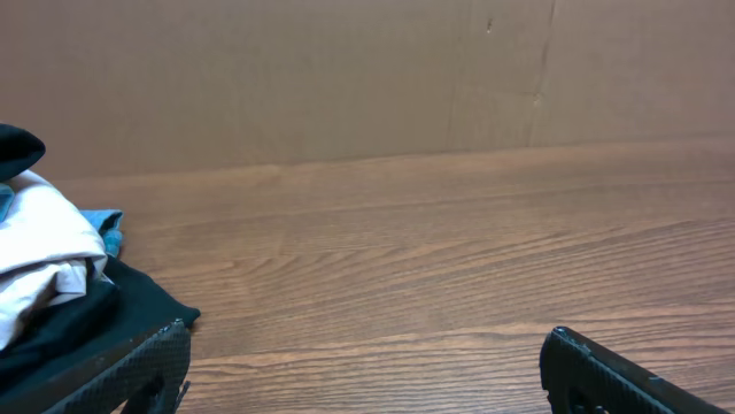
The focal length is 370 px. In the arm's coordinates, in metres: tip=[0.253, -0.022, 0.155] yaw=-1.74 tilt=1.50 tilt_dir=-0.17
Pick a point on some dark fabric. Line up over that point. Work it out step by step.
Dark fabric: at (21, 147)
Spot straight below the gripper: below the image
Gap right in the image ≈ -0.278 m
Gap up in the image ≈ 0.212 m
Image right, in the arm's axes = (cos(yaw), sin(yaw)) = (cos(-1.74), sin(-1.74)) = (-0.168, -0.986)
Image up, in the arm's axes = (-sin(yaw), cos(yaw)) = (0.986, -0.168)
Move = gap right × image right + gap up × image up = -0.278 × (-0.168, -0.986) + 0.212 × (0.986, -0.168) = (0.256, 0.238) m
Target = tip + move = (0.253, -0.022) + (0.256, 0.238) = (0.509, 0.216) m
Distance to move = √(0.256² + 0.238²) = 0.350 m
Lined up before moving (within 0.02 m)? 0.350 ≥ 0.02, so no
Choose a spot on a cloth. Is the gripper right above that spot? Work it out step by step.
Cloth: at (52, 246)
Spot straight below the gripper: below the image
Gap right in the image ≈ -0.219 m
Gap up in the image ≈ 0.140 m
Image right, in the arm's axes = (cos(yaw), sin(yaw)) = (cos(-1.74), sin(-1.74)) = (-0.168, -0.986)
Image up, in the arm's axes = (-sin(yaw), cos(yaw)) = (0.986, -0.168)
Move = gap right × image right + gap up × image up = -0.219 × (-0.168, -0.986) + 0.140 × (0.986, -0.168) = (0.175, 0.192) m
Target = tip + move = (0.253, -0.022) + (0.175, 0.192) = (0.428, 0.170) m
Distance to move = √(0.175² + 0.192²) = 0.260 m
Lined up (within 0.02 m)? 0.260 ≥ 0.02, so no
